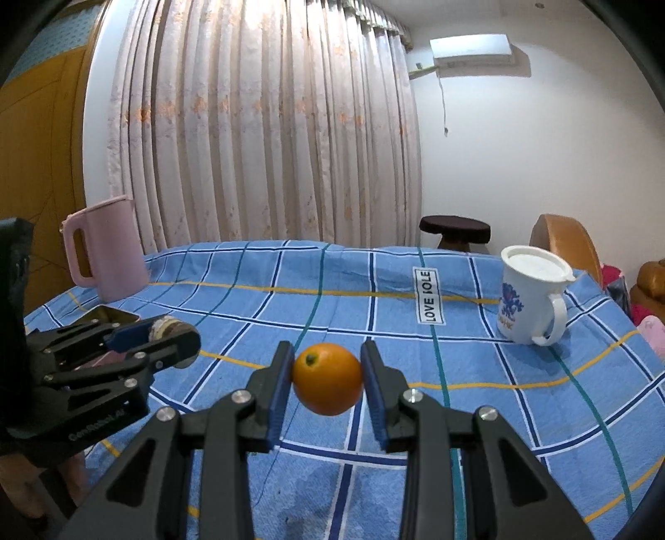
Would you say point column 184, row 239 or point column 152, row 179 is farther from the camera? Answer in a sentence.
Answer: Point column 184, row 239 is deeper.
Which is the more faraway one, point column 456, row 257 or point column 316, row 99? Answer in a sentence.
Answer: The farther one is point column 316, row 99.
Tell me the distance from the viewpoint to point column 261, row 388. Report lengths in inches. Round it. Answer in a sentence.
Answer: That's 3 in.
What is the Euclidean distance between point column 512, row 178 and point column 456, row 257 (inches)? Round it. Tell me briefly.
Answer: About 87 in apart.
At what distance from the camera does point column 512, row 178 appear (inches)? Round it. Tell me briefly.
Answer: 67 in from the camera.
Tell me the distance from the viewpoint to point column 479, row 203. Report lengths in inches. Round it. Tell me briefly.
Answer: Close to 79 in.
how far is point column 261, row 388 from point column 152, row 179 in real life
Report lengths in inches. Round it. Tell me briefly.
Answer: 46 in
